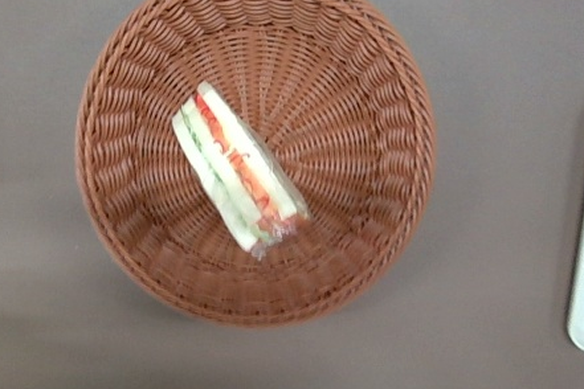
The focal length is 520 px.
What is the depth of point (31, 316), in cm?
52.2
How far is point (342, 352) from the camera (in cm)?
53.9
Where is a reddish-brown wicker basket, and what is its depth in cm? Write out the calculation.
Pixel: (302, 57)
Edges: (77, 143), (433, 143)
Size in the image = 433 - 77 = 356 px
Physical size ~ 28.7 cm
Depth = focal length * physical size / size in the image = 520 * 28.7 / 356 = 41.9 cm
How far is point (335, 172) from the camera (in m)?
0.463
